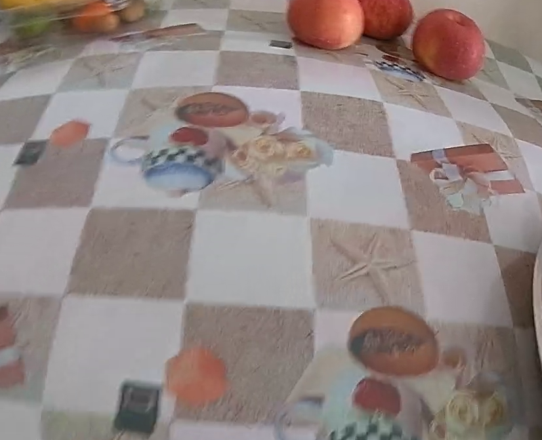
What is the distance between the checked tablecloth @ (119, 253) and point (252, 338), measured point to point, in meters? 0.089
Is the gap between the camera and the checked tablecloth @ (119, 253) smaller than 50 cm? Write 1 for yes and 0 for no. 1
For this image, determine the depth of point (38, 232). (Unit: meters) 0.220
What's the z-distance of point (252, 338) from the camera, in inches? 7.6
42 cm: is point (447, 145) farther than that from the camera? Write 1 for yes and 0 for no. 0
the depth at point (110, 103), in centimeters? 29.5
